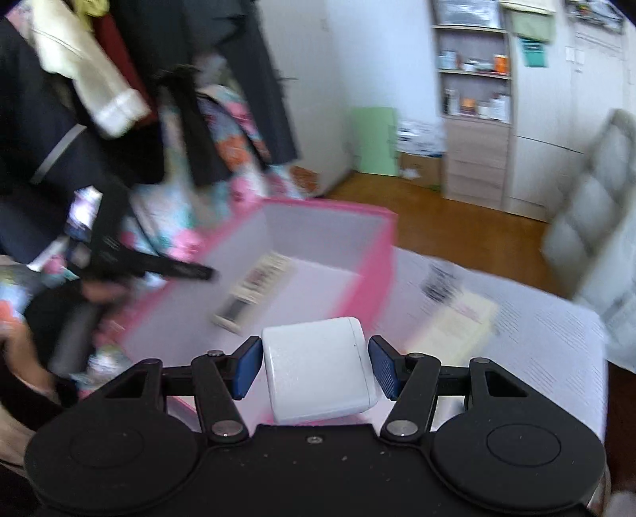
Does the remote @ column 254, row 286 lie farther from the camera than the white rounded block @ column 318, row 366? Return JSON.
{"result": true}
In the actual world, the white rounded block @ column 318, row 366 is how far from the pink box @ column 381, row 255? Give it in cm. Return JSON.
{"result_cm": 21.2}
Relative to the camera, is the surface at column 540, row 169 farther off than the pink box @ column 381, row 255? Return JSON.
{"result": true}
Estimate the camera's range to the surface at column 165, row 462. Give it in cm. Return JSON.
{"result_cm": 4.2}
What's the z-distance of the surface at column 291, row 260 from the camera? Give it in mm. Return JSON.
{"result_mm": 462}
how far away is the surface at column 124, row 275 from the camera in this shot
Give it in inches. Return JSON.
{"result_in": 9.4}
